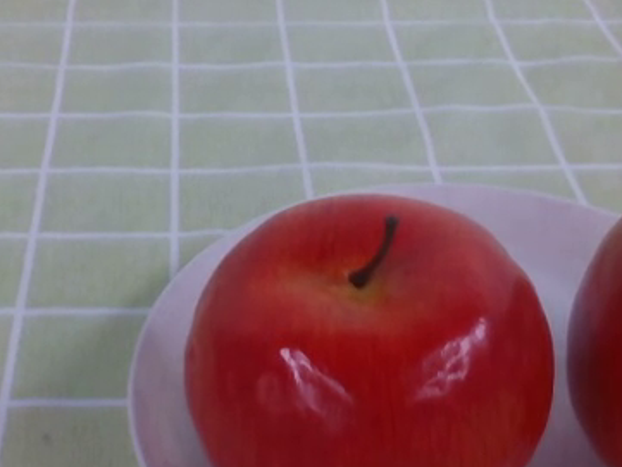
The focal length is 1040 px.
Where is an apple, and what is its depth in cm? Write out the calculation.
Pixel: (369, 359)
Edges: (185, 373), (553, 373)
Apparent span = 553 - 185 = 368 px
Real span ~ 8.0 cm
Depth = focal length * real span / apparent span = 1040 * 8.0 / 368 = 22.6 cm
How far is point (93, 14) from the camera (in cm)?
48.1
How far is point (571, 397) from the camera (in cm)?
25.8
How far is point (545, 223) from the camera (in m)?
0.33
